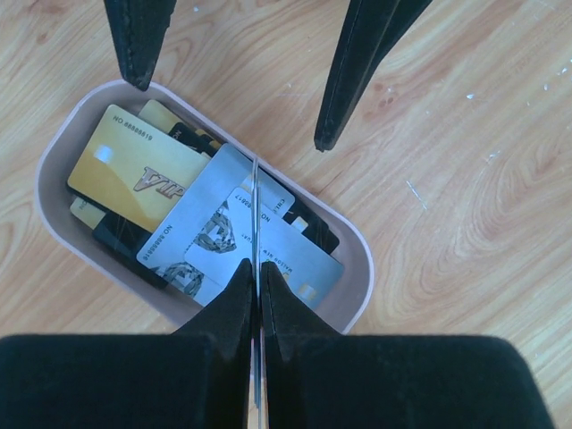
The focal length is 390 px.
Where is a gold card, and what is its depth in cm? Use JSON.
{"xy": [137, 170], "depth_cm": 22.4}
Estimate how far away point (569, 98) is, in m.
0.242
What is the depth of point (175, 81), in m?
0.249
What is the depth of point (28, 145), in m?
0.253
